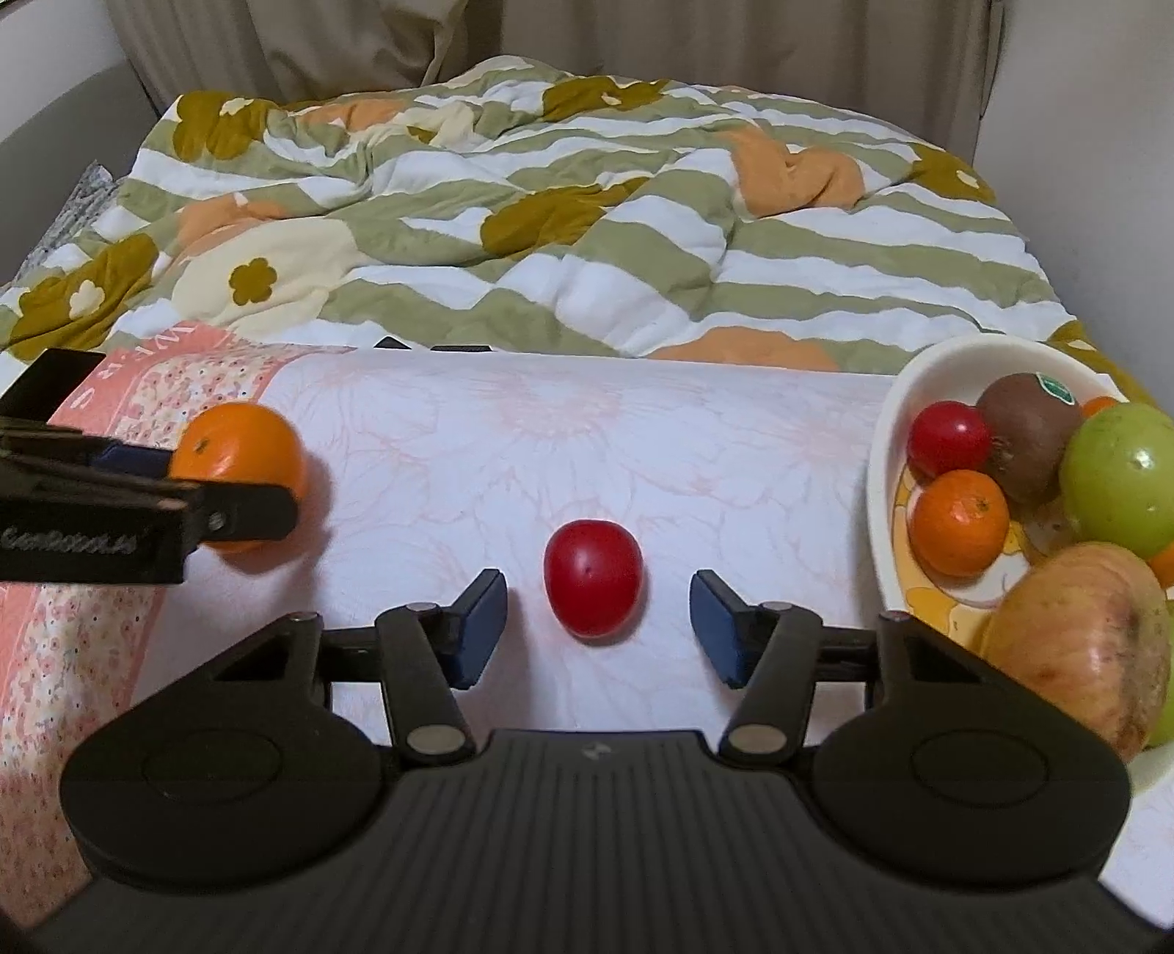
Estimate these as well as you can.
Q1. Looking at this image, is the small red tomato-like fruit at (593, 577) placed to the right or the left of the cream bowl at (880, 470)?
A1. left

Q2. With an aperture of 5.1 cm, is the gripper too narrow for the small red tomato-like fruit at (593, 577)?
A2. no

